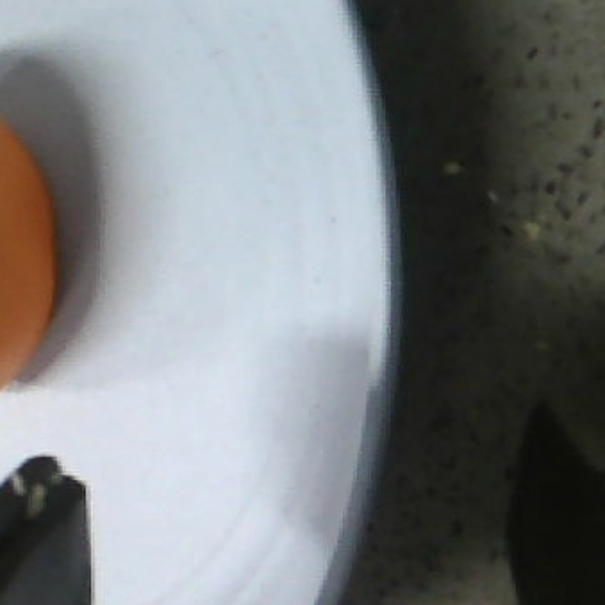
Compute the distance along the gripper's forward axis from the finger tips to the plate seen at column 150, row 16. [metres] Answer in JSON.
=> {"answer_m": 0.082}
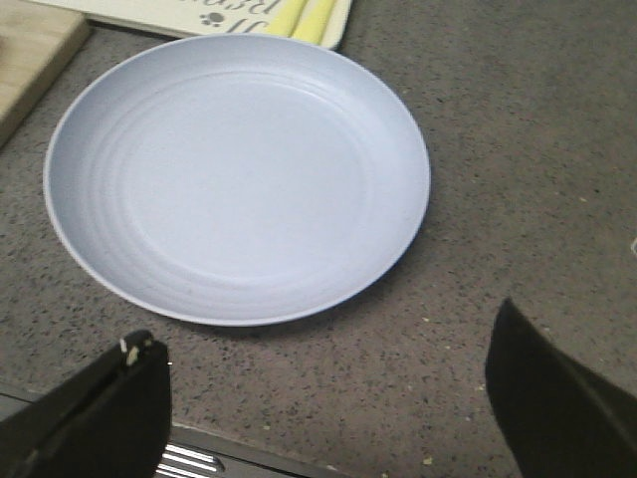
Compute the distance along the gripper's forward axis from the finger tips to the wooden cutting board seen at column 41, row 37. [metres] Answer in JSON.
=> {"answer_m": 0.290}
